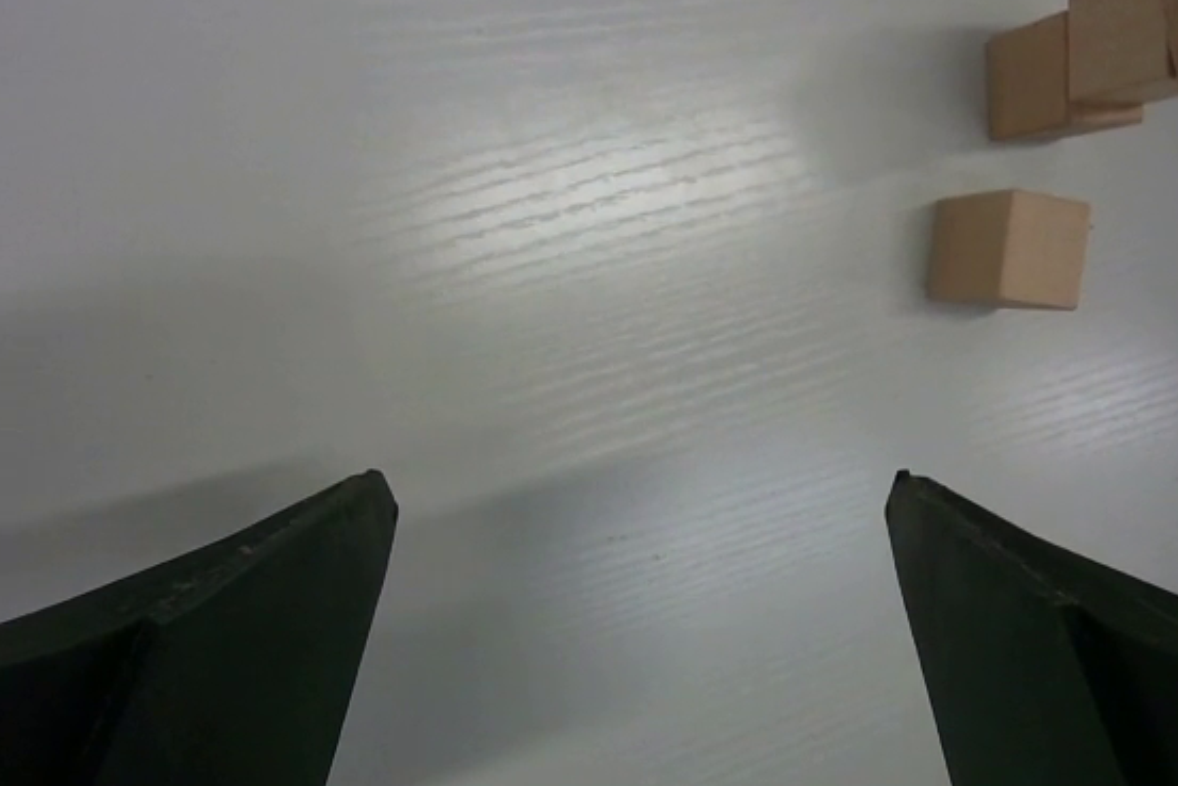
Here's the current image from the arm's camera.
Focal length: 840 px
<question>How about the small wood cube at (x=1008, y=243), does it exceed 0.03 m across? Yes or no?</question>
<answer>Yes</answer>
